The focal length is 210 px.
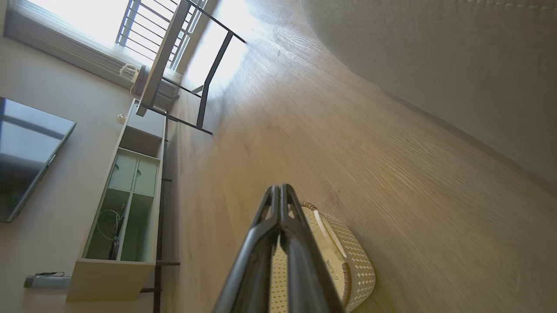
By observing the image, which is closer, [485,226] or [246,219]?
[485,226]

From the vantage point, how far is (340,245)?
15.08 inches

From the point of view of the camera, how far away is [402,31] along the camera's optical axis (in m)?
0.21

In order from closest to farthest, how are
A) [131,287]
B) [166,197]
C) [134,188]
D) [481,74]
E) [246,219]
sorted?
[481,74]
[246,219]
[131,287]
[134,188]
[166,197]

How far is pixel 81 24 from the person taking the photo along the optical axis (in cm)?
289.5

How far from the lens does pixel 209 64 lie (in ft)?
7.63

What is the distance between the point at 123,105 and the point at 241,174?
9.357ft

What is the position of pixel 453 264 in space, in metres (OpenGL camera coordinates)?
(0.309, -0.188, -0.369)

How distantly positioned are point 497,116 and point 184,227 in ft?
5.15

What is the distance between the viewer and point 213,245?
1050 millimetres

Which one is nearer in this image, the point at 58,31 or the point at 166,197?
the point at 166,197

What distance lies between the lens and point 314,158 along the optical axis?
2.348ft

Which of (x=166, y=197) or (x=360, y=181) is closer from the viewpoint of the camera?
(x=360, y=181)

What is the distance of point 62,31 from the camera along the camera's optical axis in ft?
8.85

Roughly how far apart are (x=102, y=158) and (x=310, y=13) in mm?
2509

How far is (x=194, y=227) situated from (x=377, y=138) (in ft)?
3.77

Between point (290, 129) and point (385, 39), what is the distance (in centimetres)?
62.8

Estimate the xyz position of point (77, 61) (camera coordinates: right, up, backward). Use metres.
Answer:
(-2.793, 1.338, -2.916)

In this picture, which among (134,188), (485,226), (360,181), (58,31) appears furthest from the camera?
(58,31)

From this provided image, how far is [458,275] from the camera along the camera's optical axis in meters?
0.36

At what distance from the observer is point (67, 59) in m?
2.86

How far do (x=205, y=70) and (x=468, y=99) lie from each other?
103.21 inches

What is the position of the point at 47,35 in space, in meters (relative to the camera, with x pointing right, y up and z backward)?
(-2.985, 1.579, -2.639)
